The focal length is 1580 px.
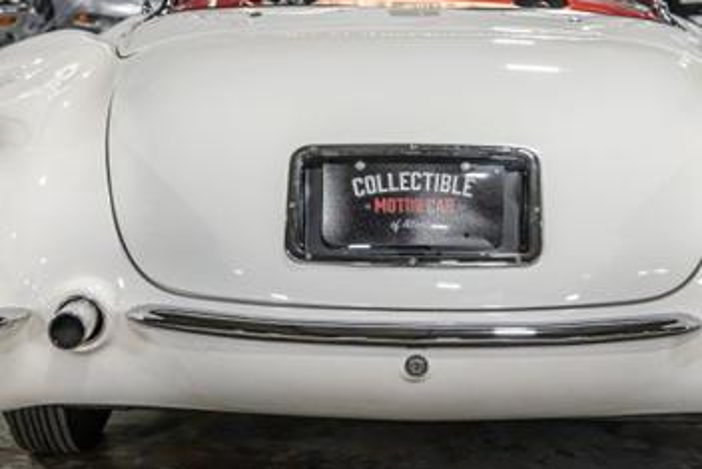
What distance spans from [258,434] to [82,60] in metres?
0.89

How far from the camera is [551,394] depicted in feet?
8.25

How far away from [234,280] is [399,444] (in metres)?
0.85

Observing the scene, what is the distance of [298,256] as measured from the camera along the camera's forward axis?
2.55 meters

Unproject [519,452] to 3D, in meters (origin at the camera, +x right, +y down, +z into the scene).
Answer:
(0.34, 0.44, 3.20)

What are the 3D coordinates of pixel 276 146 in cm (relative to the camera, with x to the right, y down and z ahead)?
(-12, -14, 260)

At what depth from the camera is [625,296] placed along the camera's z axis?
8.31 feet

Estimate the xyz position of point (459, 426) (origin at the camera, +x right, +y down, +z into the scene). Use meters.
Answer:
(0.23, 0.41, 3.39)

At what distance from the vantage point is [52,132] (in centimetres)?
274

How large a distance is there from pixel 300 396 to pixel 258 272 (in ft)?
0.68

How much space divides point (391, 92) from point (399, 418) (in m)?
0.54

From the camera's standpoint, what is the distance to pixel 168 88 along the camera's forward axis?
8.91 feet

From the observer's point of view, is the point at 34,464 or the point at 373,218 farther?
the point at 34,464

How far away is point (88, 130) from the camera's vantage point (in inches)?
107

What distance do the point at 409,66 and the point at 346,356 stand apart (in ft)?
1.72

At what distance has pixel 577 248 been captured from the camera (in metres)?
2.54

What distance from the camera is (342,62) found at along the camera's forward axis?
8.89 feet

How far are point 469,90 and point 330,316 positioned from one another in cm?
46

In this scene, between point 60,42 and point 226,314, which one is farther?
point 60,42

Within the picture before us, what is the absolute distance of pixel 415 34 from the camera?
2831 millimetres

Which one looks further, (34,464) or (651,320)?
(34,464)
